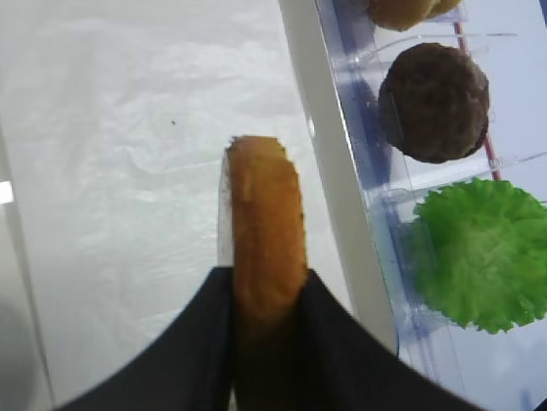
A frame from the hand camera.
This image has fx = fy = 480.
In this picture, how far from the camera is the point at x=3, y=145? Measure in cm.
24.2
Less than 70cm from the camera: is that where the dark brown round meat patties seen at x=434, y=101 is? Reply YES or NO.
YES
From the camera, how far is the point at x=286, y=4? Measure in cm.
36.0
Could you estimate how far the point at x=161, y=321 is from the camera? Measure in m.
0.276
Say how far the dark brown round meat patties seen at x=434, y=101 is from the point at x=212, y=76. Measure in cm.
15.7
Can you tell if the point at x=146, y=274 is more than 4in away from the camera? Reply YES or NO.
YES
